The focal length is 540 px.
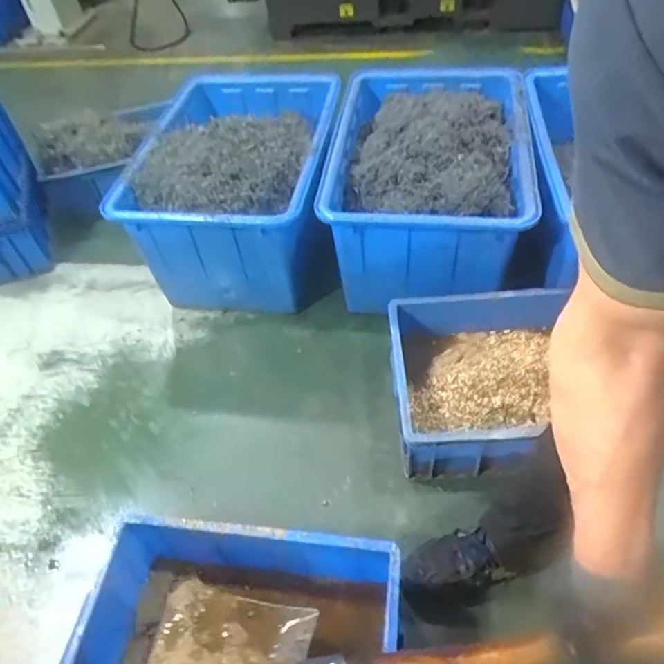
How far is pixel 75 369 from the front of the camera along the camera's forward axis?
1362 mm

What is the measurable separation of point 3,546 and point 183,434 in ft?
1.320

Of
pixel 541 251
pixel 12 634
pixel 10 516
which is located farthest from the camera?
pixel 541 251

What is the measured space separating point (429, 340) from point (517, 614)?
22.31 inches

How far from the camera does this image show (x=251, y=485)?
1.100m

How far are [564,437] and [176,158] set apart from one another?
107.4 centimetres

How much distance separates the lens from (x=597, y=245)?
325 mm

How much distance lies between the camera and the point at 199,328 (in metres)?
1.418

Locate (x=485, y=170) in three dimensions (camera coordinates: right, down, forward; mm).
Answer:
(321, -338, 1132)

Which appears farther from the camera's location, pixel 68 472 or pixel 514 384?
pixel 68 472

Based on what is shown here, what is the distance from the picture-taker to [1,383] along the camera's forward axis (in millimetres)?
1333

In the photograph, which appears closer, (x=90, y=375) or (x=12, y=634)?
(x=12, y=634)

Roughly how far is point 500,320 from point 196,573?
2.713 ft

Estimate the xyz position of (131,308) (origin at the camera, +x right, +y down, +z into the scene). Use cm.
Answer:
(-55.3, -6.4, 148.8)

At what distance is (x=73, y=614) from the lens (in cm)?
100.0

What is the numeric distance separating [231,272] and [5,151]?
76.2cm

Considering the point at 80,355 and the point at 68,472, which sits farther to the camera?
the point at 80,355

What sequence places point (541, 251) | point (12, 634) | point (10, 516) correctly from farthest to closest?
point (541, 251), point (10, 516), point (12, 634)

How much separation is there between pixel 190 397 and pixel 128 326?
34.1 centimetres

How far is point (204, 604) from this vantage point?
2.871ft

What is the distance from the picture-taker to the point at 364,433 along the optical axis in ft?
3.829

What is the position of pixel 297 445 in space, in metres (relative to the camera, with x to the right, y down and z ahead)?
(-0.075, 0.244, 1.168)

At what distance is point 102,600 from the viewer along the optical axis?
0.851 metres
